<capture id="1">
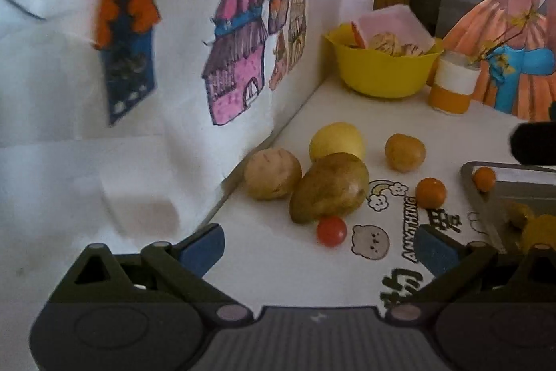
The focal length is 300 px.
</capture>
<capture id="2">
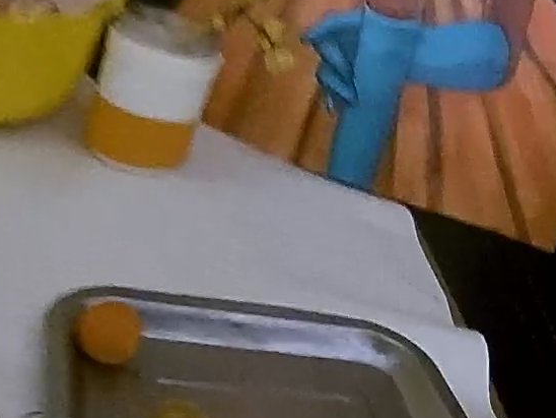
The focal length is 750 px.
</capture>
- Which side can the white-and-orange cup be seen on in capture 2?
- left
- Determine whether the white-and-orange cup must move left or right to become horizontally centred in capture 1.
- left
